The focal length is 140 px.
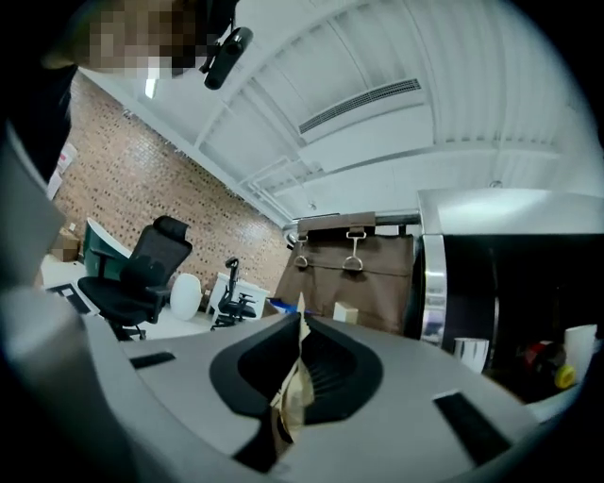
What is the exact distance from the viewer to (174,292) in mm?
1640

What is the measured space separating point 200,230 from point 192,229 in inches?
5.34

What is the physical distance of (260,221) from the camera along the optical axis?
321.5 centimetres

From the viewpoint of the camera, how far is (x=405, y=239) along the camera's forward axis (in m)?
0.195

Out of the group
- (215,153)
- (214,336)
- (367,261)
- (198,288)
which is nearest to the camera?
(214,336)

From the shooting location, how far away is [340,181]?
84.98 inches

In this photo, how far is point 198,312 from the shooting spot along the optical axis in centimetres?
204.5

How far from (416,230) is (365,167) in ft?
6.560

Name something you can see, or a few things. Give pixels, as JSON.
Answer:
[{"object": "packet", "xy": [293, 400]}]

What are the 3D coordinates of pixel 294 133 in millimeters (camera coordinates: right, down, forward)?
(-103, -1498, 1726)

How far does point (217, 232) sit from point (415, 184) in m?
3.459

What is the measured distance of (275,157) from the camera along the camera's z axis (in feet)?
6.911

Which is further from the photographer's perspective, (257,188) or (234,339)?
(257,188)

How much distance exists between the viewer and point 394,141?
47.91 inches

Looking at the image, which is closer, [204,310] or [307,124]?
[307,124]

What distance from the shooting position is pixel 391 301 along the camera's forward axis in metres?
0.167

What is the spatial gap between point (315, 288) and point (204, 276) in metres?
2.773

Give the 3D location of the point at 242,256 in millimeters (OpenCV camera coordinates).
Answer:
(-1270, 333, 2871)
